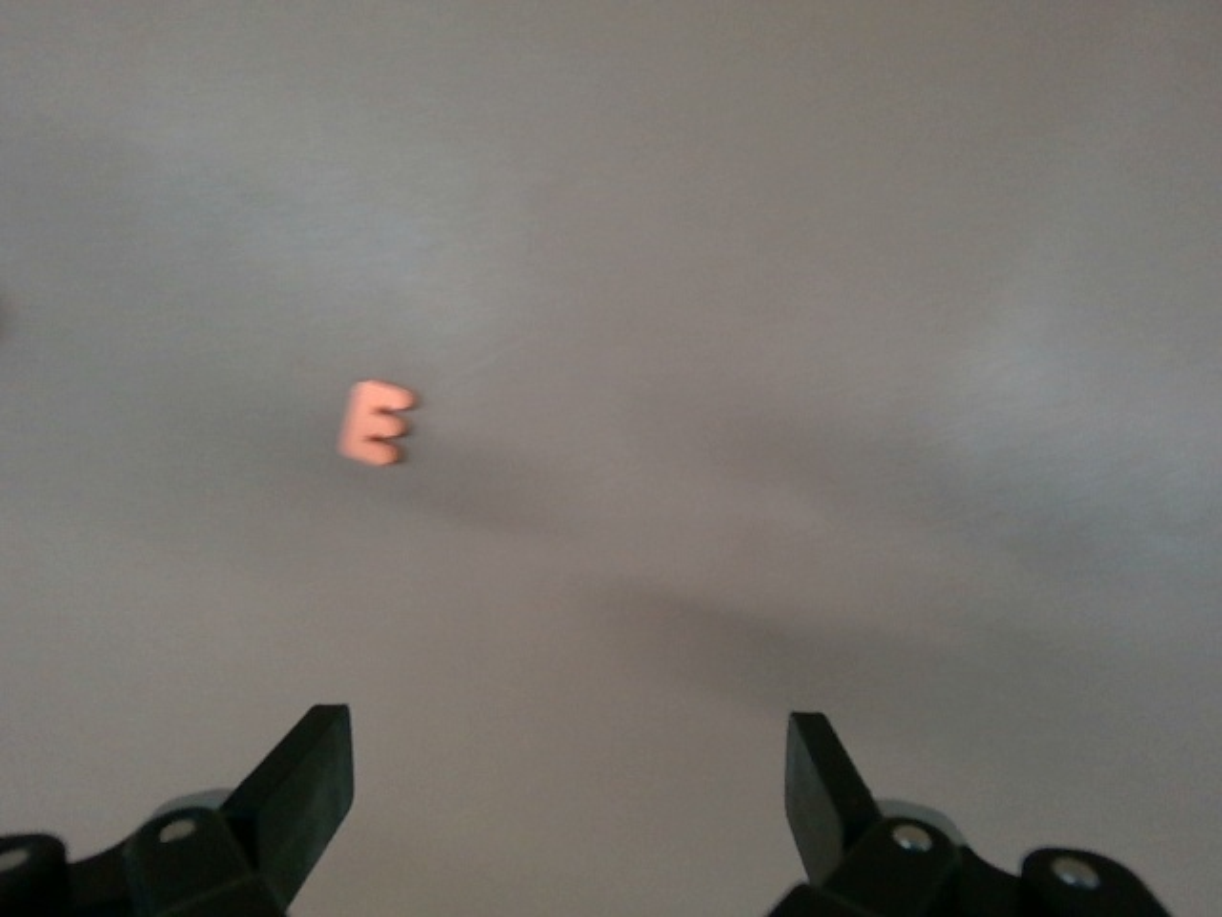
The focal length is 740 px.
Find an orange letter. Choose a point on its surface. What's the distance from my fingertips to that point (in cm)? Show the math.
Where the fingertips would meet: pixel (570, 746), depth: about 16.4 cm
Orange letter: pixel (371, 425), depth: about 30.1 cm
Forward = object depth - fingertip depth = 30.1 - 16.4 = 13.7 cm
Right of the fingertips: about -9.0 cm
Down from the fingertips: about -7.9 cm
Straight-line distance = sqrt(forward^2 + right^2 + down^2) = sqrt(13.7^2 + (-9.0)^2 + (-7.9)^2) = 18.2 cm
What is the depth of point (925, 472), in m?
0.297
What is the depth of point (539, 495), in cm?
30.6
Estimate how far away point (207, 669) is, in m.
0.325
